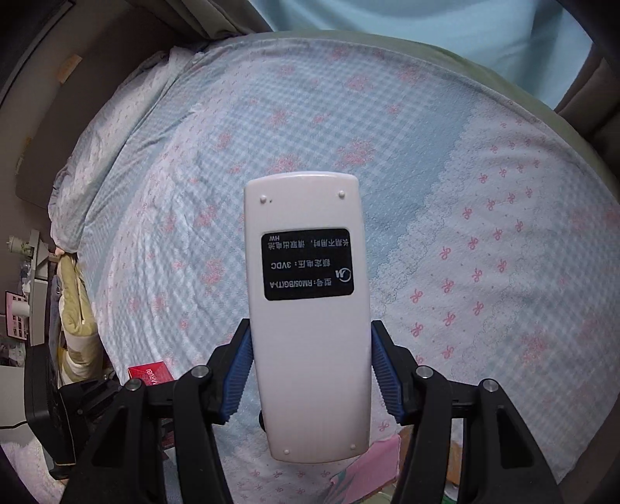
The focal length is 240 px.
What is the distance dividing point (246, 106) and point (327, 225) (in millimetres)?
486

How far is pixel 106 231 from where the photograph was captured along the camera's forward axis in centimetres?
53.6

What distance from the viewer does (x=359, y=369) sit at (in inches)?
3.84

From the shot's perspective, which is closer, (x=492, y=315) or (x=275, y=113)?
(x=492, y=315)

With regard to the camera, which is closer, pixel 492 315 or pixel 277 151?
pixel 492 315

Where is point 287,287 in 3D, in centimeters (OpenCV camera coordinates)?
(-1.0, 1.0, 9.9)

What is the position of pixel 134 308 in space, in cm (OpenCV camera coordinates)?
(-40.0, 9.9, 42.8)

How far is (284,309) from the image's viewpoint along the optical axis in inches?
3.88

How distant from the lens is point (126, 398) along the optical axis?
54 mm

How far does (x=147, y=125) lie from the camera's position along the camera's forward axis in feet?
1.895

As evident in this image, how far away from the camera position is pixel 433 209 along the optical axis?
273 millimetres

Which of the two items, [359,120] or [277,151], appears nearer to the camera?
[359,120]

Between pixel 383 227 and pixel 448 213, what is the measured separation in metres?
0.090

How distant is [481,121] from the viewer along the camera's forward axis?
0.253m

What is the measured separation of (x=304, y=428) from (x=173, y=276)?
0.413 metres

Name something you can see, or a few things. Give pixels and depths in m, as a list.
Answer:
- white remote control (306, 310): 0.098 m

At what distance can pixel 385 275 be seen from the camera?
11.20 inches

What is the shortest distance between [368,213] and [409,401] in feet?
0.880
